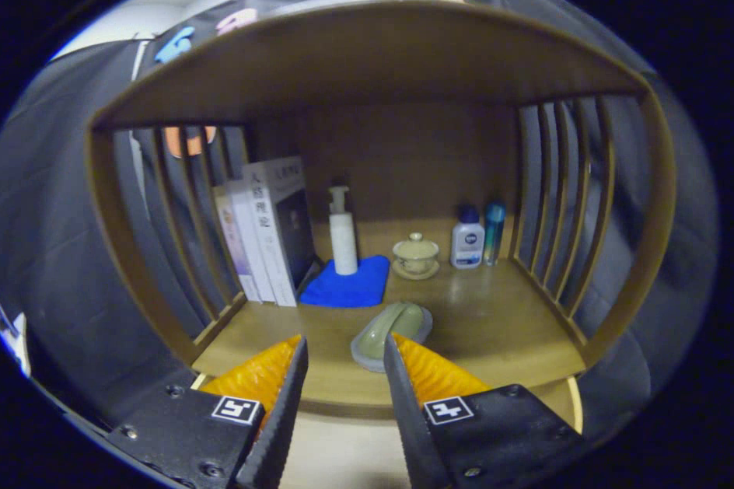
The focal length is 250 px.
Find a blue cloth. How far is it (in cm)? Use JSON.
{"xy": [335, 291], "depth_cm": 39.9}
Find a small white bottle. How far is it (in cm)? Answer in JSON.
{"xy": [466, 232], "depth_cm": 41.3}
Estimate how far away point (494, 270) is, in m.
0.417
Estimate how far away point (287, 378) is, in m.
0.093
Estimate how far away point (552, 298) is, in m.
0.281
